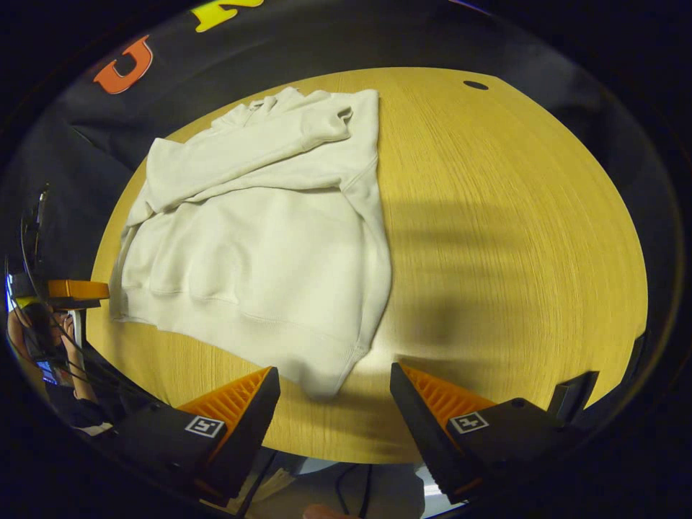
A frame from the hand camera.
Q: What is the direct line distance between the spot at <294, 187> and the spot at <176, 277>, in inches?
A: 6.4 in.
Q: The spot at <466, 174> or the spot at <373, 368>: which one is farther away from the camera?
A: The spot at <466, 174>.
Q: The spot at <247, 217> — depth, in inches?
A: 7.8 in.
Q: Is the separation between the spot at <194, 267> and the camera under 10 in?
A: Yes.
